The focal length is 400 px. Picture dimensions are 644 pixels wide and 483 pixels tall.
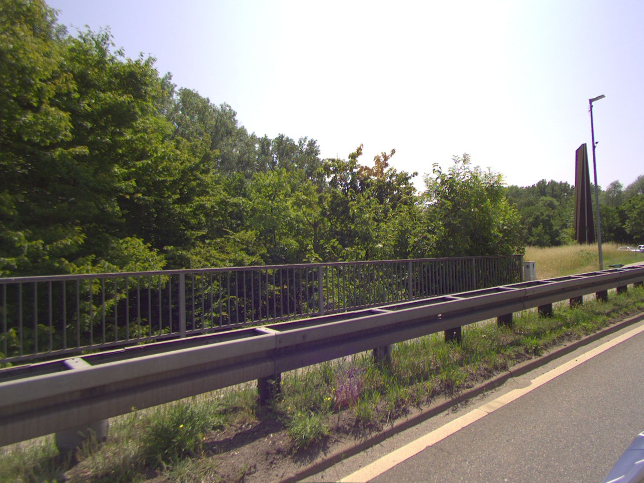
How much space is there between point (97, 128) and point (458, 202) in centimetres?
839

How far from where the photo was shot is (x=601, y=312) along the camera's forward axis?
695 centimetres

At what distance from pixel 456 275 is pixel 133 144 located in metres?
7.98

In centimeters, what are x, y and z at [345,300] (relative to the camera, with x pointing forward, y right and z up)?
(935, 57, -132)

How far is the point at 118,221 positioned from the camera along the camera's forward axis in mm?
10244

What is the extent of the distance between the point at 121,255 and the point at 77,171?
174 centimetres

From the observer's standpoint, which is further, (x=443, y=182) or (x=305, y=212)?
(x=305, y=212)

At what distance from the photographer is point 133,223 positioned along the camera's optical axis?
407 inches

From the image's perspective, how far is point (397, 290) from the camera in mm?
9576

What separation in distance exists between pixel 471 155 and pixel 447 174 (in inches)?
44.2

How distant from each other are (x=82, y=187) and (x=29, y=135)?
1.58 metres

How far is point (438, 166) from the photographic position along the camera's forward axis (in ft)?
34.0

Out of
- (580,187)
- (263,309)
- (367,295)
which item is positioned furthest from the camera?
(580,187)

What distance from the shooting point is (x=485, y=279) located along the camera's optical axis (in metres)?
11.2

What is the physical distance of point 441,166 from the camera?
10.3 meters

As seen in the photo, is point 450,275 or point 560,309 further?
point 450,275

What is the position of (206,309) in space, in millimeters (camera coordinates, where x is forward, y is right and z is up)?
(11402, -3242, -1846)

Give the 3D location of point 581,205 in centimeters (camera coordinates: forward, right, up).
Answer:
(4403, 2914, 387)

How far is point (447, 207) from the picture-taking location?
34.1 feet

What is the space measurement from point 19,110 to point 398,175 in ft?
37.9

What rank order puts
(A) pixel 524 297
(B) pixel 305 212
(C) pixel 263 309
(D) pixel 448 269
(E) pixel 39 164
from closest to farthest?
1. (A) pixel 524 297
2. (E) pixel 39 164
3. (D) pixel 448 269
4. (C) pixel 263 309
5. (B) pixel 305 212

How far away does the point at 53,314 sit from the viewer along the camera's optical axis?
26.2 ft

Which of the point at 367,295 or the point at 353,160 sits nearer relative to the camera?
the point at 367,295
